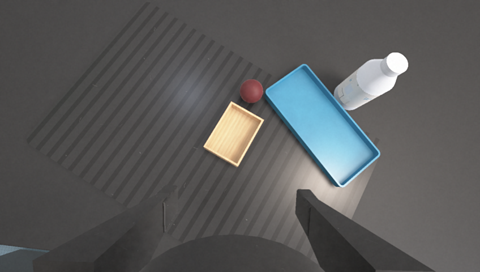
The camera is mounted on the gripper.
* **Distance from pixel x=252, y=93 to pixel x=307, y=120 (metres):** 0.114
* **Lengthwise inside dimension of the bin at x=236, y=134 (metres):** 0.082
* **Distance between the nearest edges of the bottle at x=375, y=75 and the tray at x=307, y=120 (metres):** 0.008
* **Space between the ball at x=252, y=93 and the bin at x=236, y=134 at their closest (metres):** 0.014
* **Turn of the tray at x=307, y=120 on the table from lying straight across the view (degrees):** 53
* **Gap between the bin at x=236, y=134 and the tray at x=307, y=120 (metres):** 0.034
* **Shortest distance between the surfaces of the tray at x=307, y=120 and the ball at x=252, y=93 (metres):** 0.006
